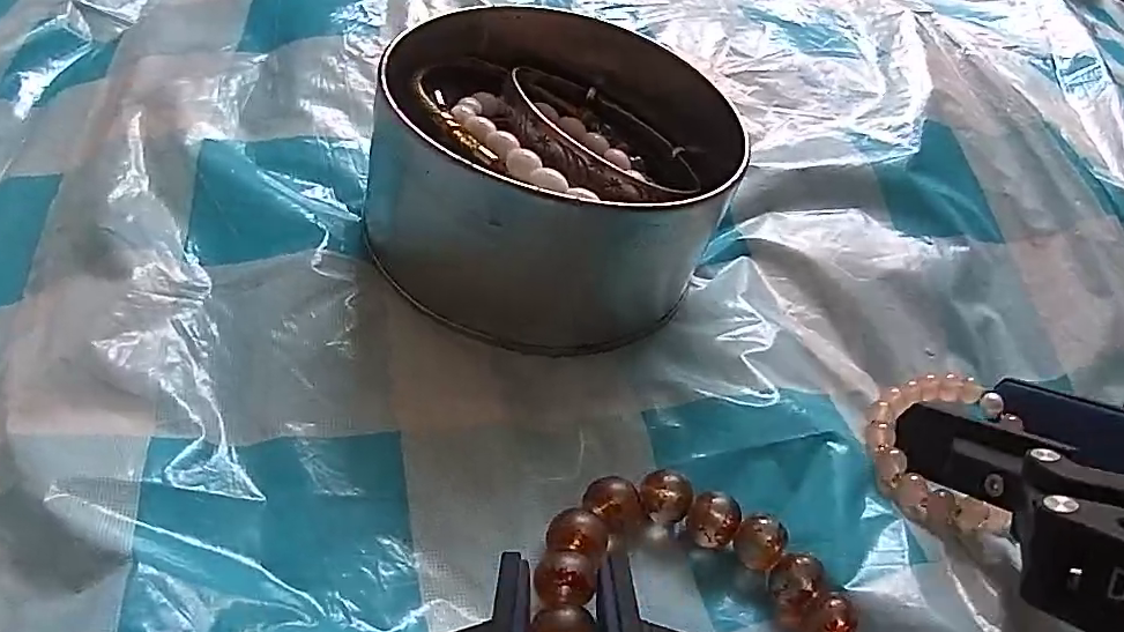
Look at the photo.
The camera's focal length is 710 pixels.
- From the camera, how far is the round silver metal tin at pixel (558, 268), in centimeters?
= 15.6
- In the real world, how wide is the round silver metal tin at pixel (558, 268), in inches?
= 3.3
